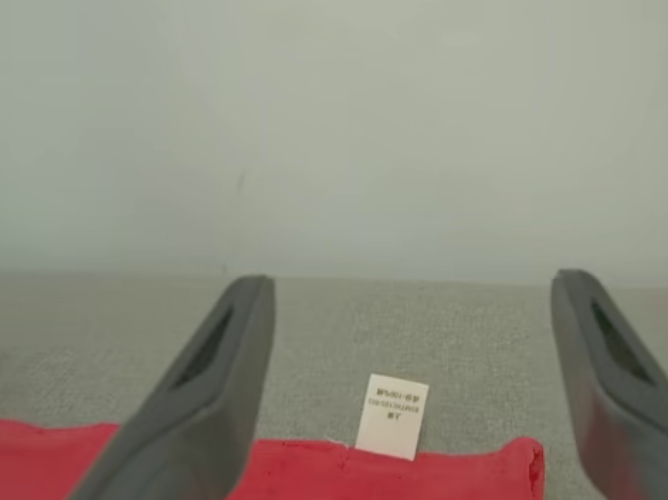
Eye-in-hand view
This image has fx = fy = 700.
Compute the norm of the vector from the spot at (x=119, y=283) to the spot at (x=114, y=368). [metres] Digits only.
0.104
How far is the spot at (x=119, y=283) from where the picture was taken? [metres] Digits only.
0.467
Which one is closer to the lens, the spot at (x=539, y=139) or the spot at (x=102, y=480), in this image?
spot at (x=102, y=480)
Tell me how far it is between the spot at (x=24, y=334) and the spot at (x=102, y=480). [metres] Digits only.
0.363
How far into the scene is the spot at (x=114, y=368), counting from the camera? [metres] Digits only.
0.373
